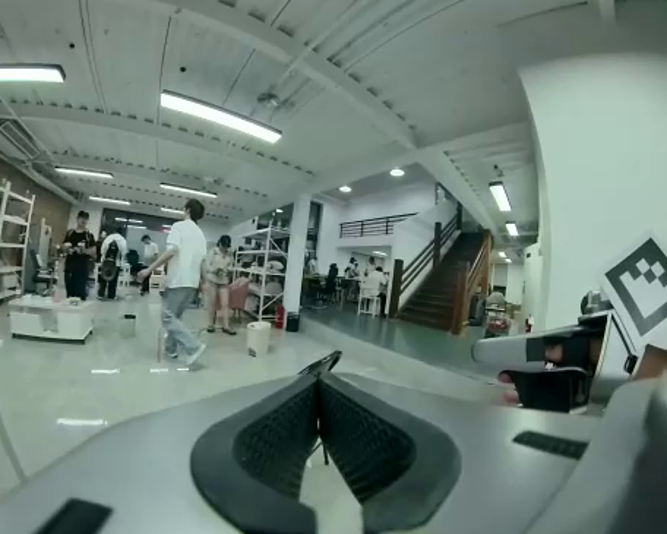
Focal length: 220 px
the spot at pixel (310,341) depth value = 3441 mm
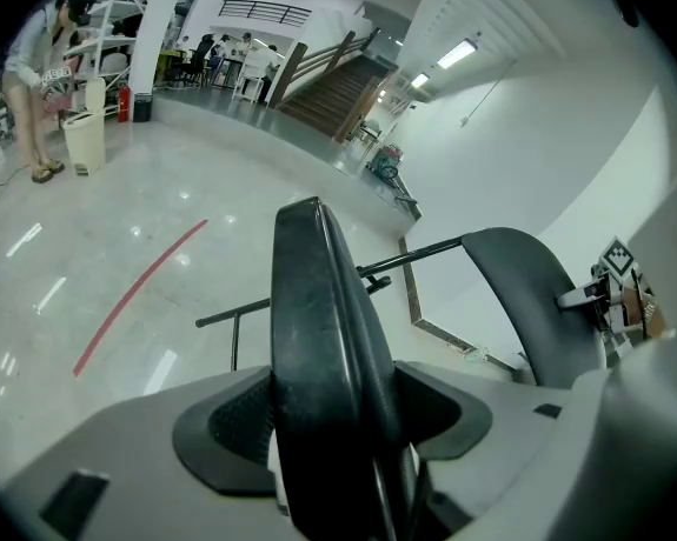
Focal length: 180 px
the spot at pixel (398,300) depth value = 1277 mm
